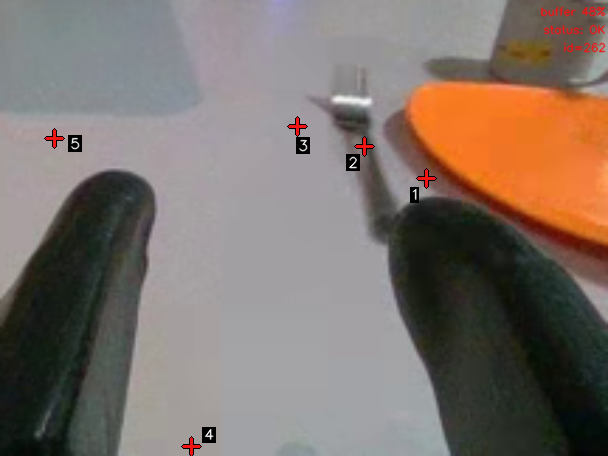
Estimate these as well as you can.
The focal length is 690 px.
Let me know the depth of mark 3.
about 42.9 centimeters

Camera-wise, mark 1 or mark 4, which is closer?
mark 4

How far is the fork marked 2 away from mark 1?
about 4.5 centimeters

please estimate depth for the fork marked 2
about 41.8 centimeters

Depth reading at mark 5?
about 37.1 centimeters

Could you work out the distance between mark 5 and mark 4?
about 22.2 centimeters

